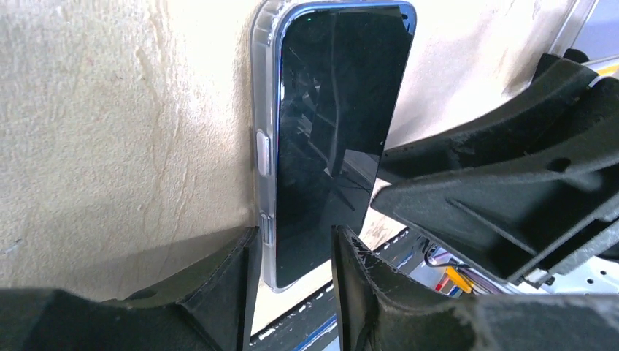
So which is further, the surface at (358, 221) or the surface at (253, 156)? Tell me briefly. The surface at (358, 221) is further.
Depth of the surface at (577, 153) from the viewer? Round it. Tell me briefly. Around 13 centimetres.
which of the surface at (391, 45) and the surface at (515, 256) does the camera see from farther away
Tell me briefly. The more distant is the surface at (515, 256).
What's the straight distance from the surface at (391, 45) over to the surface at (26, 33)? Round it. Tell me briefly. They're about 11 centimetres apart.
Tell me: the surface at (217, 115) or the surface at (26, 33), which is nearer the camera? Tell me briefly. The surface at (26, 33) is closest.
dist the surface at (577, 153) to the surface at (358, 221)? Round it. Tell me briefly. It's about 11 centimetres.
